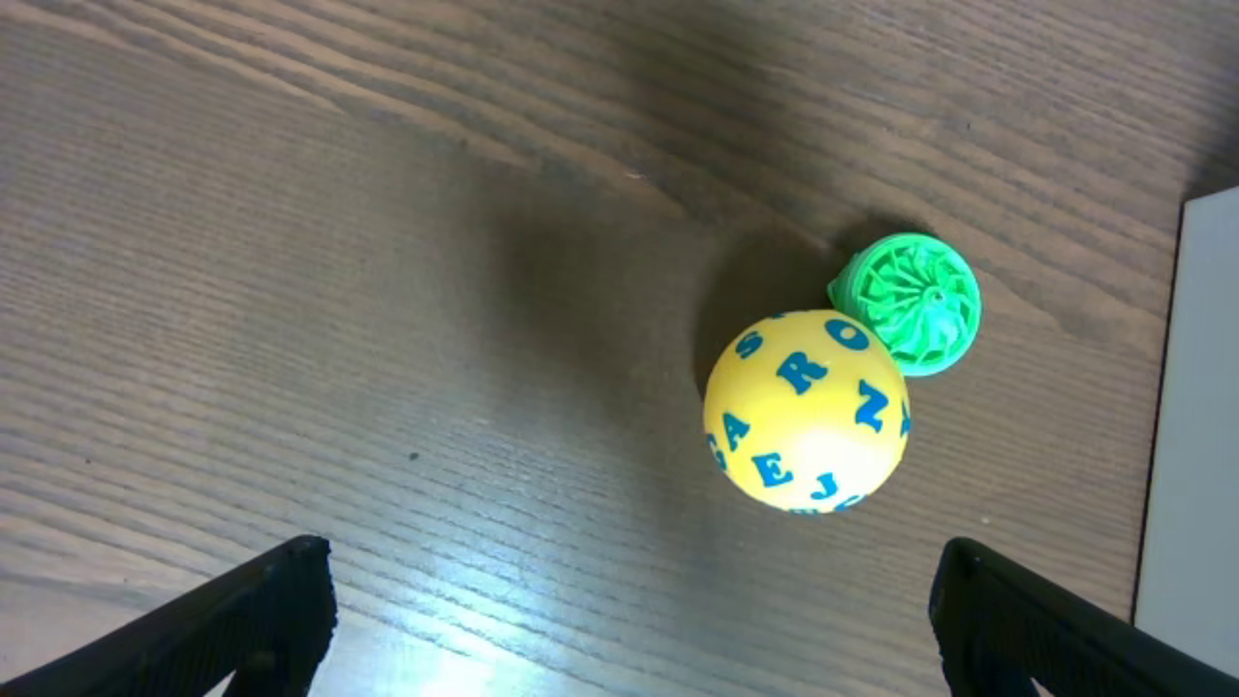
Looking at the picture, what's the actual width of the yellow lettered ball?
About 6.1 cm.
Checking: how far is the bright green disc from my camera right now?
About 22.0 cm.
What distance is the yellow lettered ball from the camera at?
About 18.1 cm.
